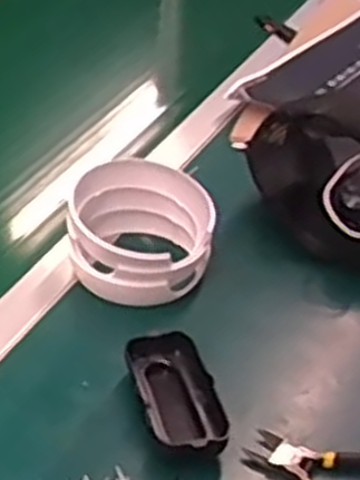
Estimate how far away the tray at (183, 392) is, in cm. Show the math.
Endpoints: (159, 334), (204, 453)
Actual size ≈ 8.9 cm
Apparent size = √((204 - 159)² + (453 - 334)²) = 127 px
Focal length ≈ 890 px
Distance from the camera = focal length · actual size / apparent size = 890 · 8.9 / 127 = 62.4 cm
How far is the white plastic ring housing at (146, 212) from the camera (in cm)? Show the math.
Endpoints: (66, 220), (216, 220)
Actual size ≈ 12.5 cm
Apparent size = 216 - 66 = 150 px
Distance from the camera = focal length · actual size / apparent size = 890 · 12.5 / 150 = 74.2 cm
